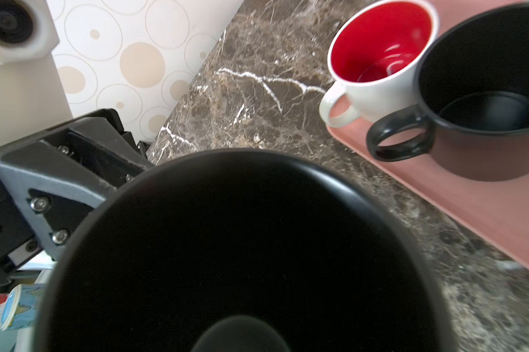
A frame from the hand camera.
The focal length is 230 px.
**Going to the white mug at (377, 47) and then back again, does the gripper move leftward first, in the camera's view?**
No.

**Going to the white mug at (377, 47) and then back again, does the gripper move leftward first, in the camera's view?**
No.

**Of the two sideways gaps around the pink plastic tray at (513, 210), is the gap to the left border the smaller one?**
No.

